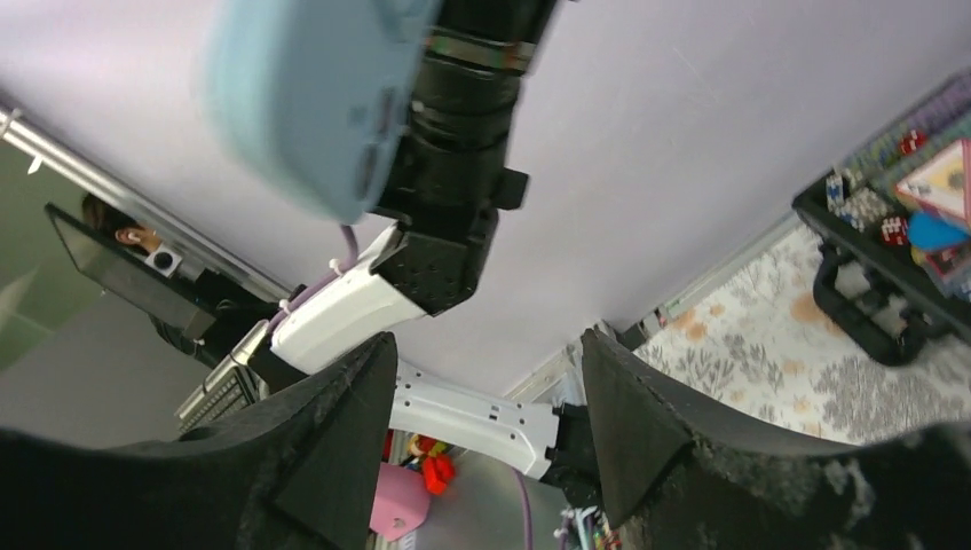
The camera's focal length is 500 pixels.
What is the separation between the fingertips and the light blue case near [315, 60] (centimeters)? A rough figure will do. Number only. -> 9
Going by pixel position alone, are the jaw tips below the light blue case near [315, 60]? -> yes
